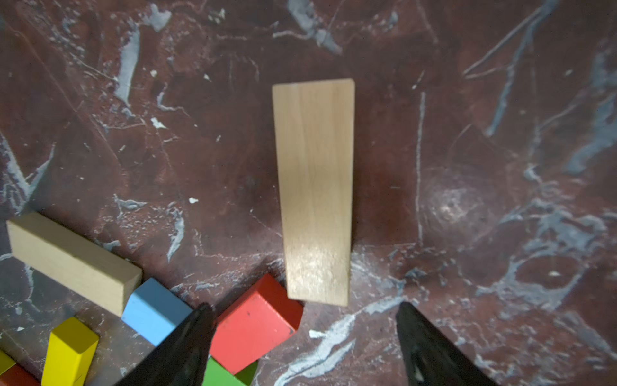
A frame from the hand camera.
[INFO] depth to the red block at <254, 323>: 12 centimeters.
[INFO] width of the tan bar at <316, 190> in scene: 3 centimeters.
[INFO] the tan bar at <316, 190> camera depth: 9 centimeters.
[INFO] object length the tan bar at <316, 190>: 9 centimeters.
